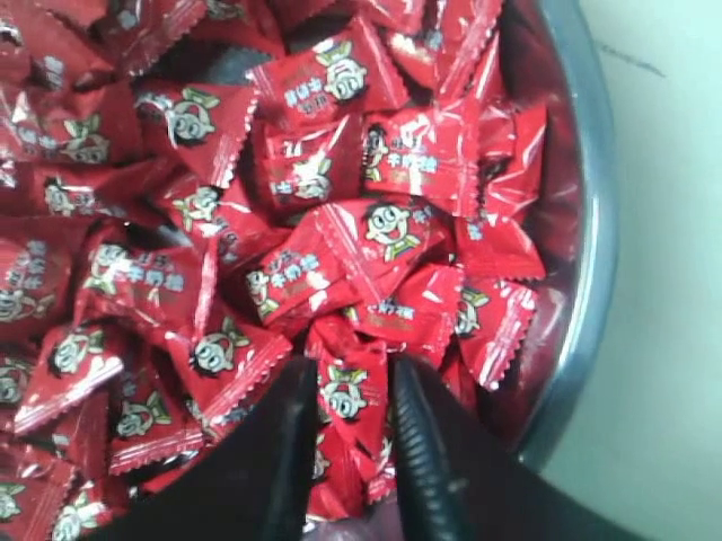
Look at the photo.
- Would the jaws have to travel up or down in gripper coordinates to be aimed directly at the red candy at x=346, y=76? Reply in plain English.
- In the gripper frame, pointing straight at the red candy at x=346, y=76 requires the gripper to move up.
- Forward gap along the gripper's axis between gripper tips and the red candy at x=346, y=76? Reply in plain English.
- For the fingertips to be even with the red candy at x=346, y=76, the arm must advance 5.5 centimetres.
